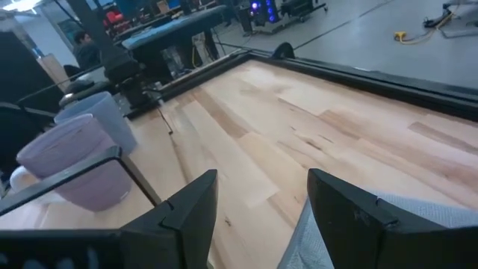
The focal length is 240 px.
Q: To close up the space between the gripper and the grey cloth seen at (306,255), which way should the gripper move sideways?
A: right
Q: In the image, should the ribbed lavender mug seen at (77,139) move up or down to reach the grey cloth seen at (306,255)?
A: down
Q: Going by the photo, to move the grey cloth seen at (306,255) to where the ribbed lavender mug seen at (77,139) is, would you go right or left?
A: left
Q: After the gripper moves 1 in in its pointing direction, are the fingertips beyond the point level with the grey cloth seen at (306,255)?
A: no
